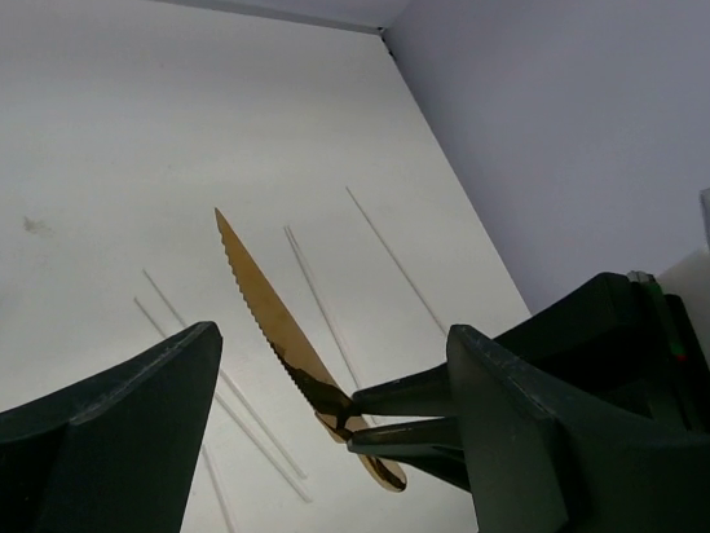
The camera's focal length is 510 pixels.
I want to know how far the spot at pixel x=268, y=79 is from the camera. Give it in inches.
25.3 inches
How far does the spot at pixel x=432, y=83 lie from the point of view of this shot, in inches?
34.4 inches
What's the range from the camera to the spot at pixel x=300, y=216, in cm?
57.8 centimetres
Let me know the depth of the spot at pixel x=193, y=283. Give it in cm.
46.1 centimetres
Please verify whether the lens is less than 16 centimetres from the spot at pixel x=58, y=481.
yes
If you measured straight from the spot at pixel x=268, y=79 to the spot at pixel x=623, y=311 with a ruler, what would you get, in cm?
57.5 centimetres
